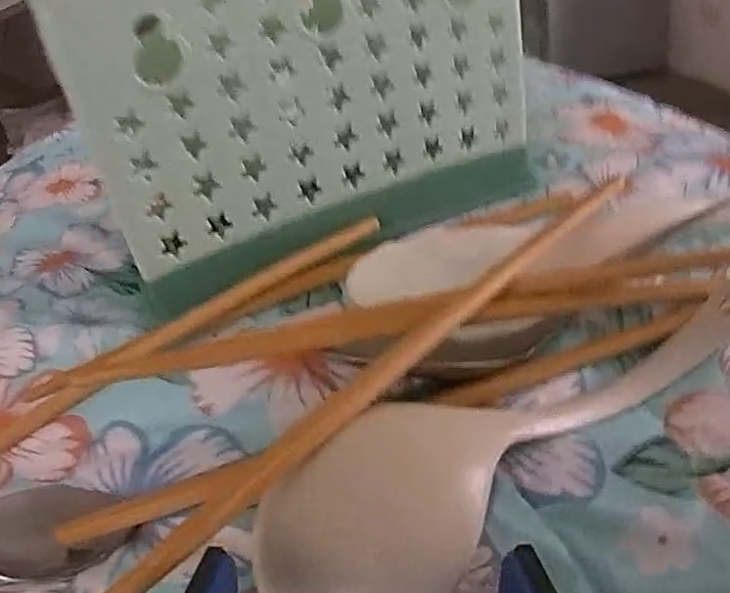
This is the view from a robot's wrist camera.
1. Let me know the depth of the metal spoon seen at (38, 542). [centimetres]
13.8cm.
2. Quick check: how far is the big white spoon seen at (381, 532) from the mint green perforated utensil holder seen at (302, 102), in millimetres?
154mm.
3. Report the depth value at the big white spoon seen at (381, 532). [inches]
4.7in.
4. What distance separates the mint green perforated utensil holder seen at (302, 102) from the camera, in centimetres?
21.1cm.
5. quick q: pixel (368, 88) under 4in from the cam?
No.
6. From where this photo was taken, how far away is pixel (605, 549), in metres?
0.119m.
